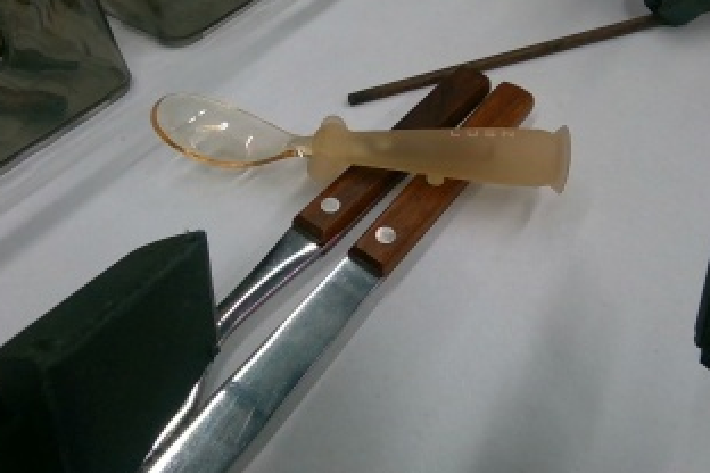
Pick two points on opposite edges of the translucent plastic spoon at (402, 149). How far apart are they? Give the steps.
True size ~ 12.5 cm
Opposite edges: (156, 127), (568, 165)
Apparent size = sqrt((568 - 156)**2 + (165 - 127)**2) = 414 px
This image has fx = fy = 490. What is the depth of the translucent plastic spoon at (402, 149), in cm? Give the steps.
Distance from the camera = focal length * true size / apparent size = 490 * 12.5 / 414 = 14.8 cm
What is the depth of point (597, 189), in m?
0.173
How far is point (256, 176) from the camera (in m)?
0.167
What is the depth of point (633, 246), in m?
0.159
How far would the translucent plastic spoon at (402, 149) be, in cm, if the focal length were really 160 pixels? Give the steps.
Distance from the camera = focal length * true size / apparent size = 160 * 12.5 / 414 = 4.8 cm
